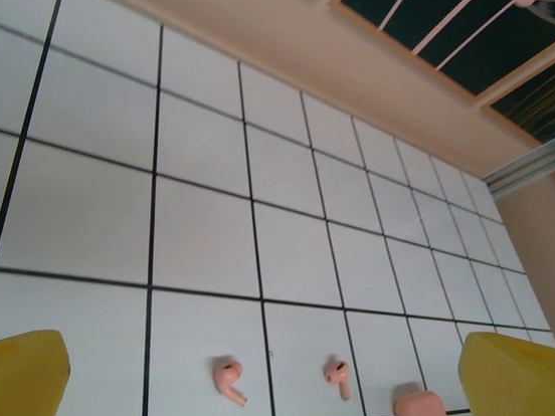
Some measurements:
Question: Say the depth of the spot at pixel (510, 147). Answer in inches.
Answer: Approximately 30.8 inches.

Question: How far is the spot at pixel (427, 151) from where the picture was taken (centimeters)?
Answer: It's roughly 72.7 centimeters from the lens.

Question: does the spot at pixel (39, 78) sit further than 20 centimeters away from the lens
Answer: Yes.

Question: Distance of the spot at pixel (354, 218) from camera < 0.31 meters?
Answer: No.

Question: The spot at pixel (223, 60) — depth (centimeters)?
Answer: Maybe 46.9 centimeters.

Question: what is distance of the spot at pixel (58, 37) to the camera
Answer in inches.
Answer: Around 13.2 inches.

